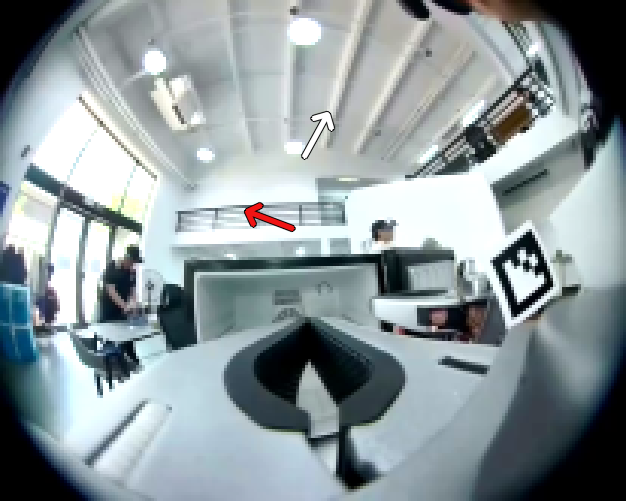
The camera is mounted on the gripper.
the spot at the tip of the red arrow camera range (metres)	4.16
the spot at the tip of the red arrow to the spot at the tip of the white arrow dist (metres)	3.68
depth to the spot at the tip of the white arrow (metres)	3.36
